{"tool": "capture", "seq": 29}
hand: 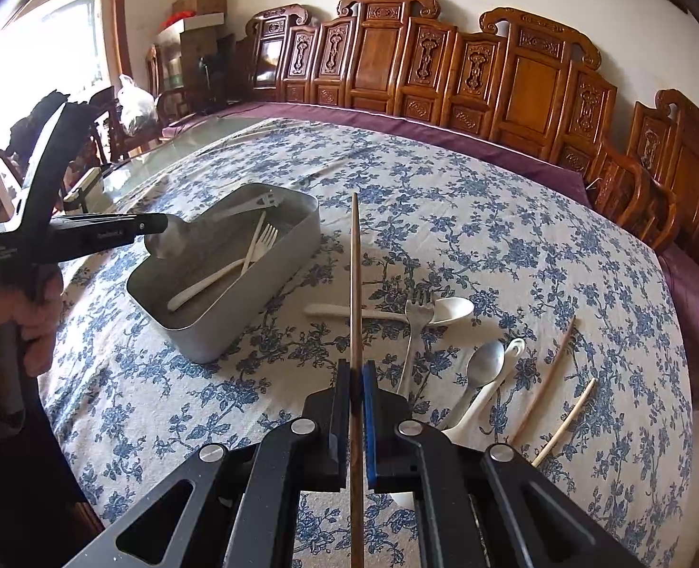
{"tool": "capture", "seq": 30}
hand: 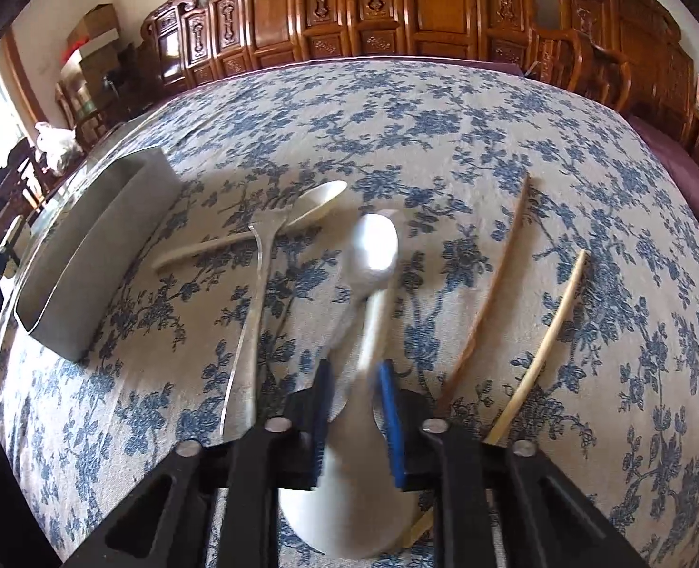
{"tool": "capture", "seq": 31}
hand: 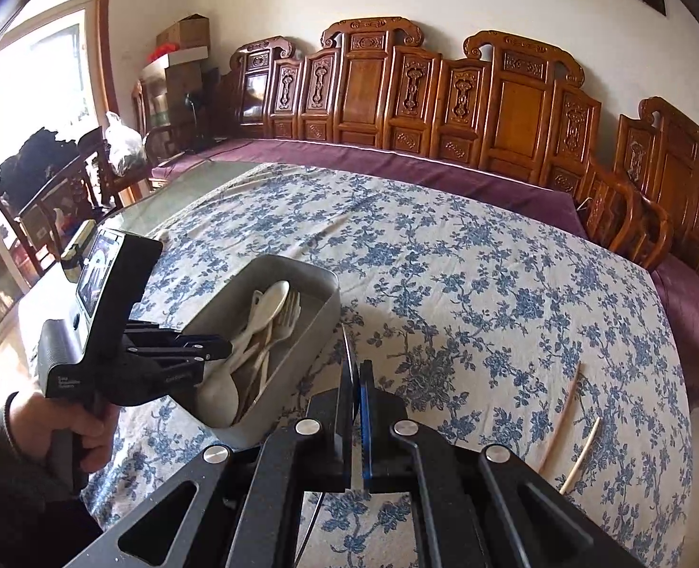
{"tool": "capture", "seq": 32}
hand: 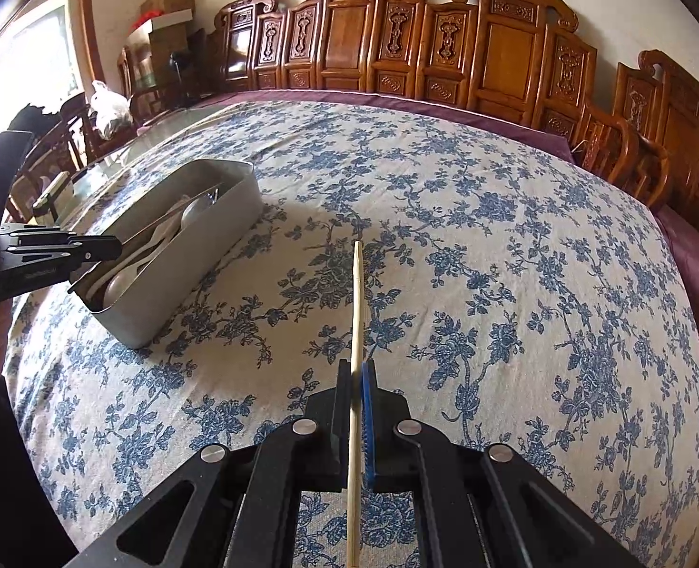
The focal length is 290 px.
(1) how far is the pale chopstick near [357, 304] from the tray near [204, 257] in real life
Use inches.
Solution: Around 6.4 inches.
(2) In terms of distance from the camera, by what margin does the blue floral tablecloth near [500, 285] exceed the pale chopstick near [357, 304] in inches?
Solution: By about 3.1 inches.
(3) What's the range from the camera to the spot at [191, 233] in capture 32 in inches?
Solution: 8.3 inches.
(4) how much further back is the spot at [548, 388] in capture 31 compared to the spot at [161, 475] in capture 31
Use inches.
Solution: That's about 2.5 inches.
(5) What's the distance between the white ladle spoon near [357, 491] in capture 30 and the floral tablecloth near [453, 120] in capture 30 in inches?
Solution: Roughly 12.4 inches.
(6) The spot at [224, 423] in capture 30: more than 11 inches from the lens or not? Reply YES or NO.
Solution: NO
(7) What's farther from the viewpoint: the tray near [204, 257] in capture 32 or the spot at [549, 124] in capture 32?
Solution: The spot at [549, 124] in capture 32, by depth.
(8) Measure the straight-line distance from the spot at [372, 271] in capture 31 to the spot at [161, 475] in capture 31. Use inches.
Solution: ~14.4 inches
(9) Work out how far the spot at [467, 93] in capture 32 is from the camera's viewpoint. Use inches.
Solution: It's roughly 35.4 inches from the lens.
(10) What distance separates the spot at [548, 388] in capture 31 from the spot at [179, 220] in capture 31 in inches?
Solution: About 28.3 inches.
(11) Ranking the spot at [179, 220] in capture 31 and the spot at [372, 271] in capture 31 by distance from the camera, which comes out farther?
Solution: The spot at [179, 220] in capture 31 is the more distant one.
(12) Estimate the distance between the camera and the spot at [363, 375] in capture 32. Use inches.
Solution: 4.3 inches from the camera.
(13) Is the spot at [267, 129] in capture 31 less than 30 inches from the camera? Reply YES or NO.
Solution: NO
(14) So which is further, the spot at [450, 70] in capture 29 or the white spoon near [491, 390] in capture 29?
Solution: That would be the spot at [450, 70] in capture 29.
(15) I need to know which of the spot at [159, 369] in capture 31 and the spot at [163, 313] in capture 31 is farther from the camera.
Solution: the spot at [163, 313] in capture 31
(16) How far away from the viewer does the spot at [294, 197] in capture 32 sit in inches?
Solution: That's 12.5 inches.
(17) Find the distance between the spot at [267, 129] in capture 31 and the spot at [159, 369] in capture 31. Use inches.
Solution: My estimate is 65.4 inches.
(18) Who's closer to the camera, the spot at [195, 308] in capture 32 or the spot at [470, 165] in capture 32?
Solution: The spot at [195, 308] in capture 32 is in front.
